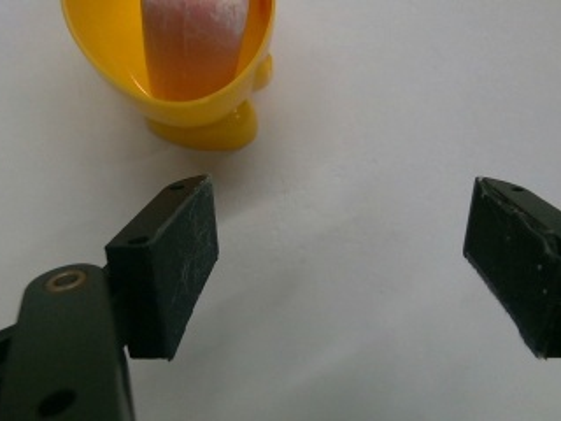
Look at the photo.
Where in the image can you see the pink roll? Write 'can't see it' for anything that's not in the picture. x=191, y=39
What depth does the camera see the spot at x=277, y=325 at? Approximately 14.1cm.
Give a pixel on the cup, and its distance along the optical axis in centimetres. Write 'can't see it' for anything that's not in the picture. x=204, y=114, 12.3cm
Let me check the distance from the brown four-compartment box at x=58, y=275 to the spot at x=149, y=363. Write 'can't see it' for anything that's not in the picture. can't see it
